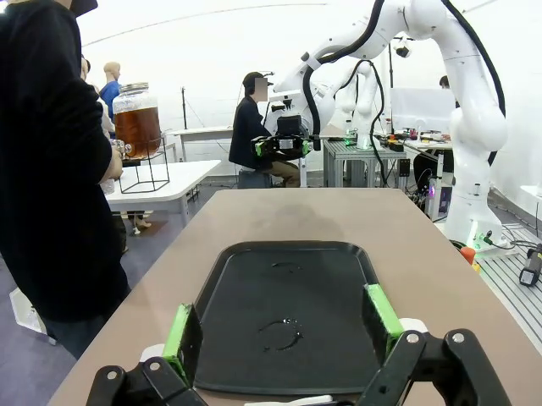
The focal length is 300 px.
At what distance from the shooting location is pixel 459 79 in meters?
0.619

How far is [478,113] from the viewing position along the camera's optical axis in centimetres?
60.2

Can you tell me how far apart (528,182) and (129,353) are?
3.660 metres

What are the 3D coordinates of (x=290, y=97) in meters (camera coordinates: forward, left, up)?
(0.677, -0.027, 0.287)

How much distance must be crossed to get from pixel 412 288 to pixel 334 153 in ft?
7.158

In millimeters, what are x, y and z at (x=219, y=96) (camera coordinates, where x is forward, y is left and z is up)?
(3874, 801, 1677)

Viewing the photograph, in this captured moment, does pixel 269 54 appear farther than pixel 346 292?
Yes

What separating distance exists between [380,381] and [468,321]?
1.271 ft

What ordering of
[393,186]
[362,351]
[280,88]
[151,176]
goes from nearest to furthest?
[362,351] < [280,88] < [151,176] < [393,186]

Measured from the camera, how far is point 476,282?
17.57 inches

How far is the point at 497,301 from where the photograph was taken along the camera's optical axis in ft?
1.286

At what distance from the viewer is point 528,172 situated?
2480 millimetres

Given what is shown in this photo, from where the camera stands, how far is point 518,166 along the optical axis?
2666mm

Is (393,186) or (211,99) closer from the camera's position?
(393,186)

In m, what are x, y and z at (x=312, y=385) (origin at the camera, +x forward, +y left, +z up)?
(0.297, -0.037, -0.179)

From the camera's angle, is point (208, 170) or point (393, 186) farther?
point (393, 186)

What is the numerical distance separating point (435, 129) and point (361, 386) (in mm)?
2454

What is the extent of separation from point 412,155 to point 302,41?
6.999ft

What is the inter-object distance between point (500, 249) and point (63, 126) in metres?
1.037

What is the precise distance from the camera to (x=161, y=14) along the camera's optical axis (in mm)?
3272

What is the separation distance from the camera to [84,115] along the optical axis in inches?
15.33

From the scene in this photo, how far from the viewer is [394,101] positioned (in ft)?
7.962

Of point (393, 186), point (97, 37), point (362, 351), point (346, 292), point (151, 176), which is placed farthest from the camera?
point (97, 37)
